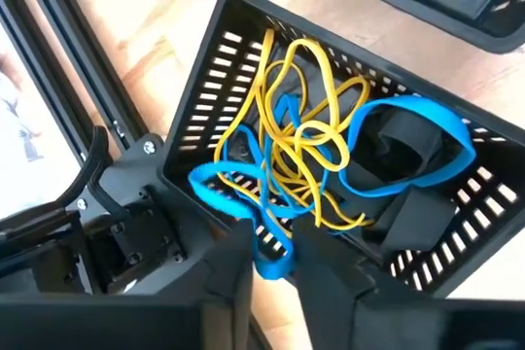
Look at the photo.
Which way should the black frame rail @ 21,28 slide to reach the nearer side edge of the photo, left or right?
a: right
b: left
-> b
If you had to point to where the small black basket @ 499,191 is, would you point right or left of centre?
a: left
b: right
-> b
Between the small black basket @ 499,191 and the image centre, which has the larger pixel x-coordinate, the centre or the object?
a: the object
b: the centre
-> a
